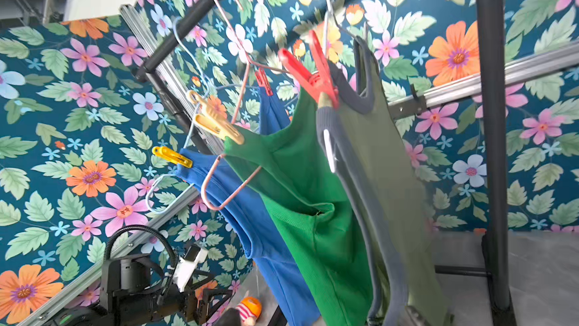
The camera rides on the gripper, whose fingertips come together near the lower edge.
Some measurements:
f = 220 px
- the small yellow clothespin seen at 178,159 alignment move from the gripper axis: left 21.5 cm / down 2.6 cm
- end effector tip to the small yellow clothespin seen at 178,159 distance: 34.5 cm
